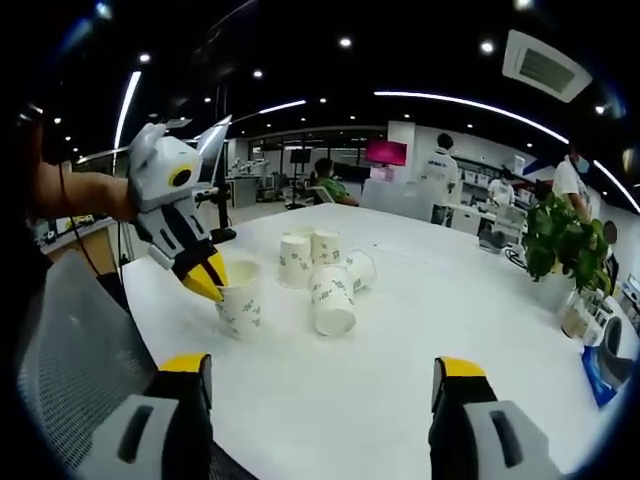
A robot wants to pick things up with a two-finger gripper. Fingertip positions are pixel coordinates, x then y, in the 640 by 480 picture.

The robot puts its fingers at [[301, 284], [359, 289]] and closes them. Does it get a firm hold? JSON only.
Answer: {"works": true}

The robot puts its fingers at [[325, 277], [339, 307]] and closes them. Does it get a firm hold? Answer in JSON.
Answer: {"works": false, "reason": "slips"}

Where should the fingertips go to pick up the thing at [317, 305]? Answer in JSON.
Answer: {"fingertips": [[304, 299], [360, 298]]}

